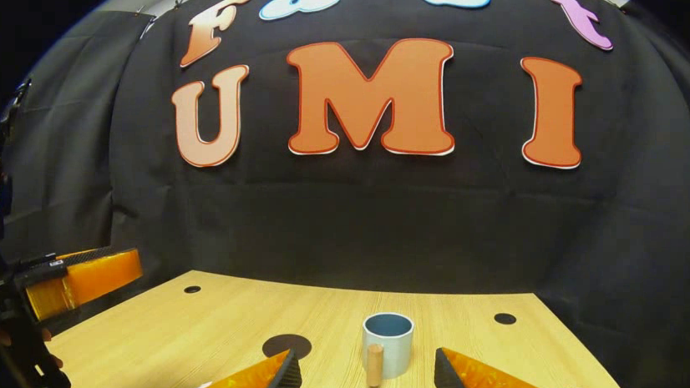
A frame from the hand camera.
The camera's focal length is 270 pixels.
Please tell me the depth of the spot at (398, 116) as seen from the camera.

599 millimeters

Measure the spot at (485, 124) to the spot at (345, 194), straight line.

401 millimeters

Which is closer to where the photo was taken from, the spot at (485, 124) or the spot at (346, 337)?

The spot at (346, 337)

